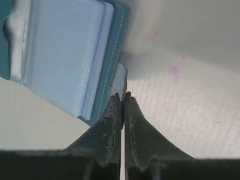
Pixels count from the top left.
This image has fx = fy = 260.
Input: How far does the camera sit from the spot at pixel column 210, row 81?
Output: 6.6 in or so.
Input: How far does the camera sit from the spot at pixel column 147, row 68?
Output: Looks like 7.3 in.
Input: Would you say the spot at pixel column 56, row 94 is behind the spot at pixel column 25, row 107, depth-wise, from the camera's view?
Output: No.
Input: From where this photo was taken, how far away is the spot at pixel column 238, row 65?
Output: I'd say 6.2 in.
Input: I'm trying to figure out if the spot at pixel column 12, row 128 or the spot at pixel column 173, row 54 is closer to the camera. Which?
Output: The spot at pixel column 173, row 54 is closer.
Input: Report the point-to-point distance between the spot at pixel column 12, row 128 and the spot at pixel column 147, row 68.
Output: Approximately 6.7 in.
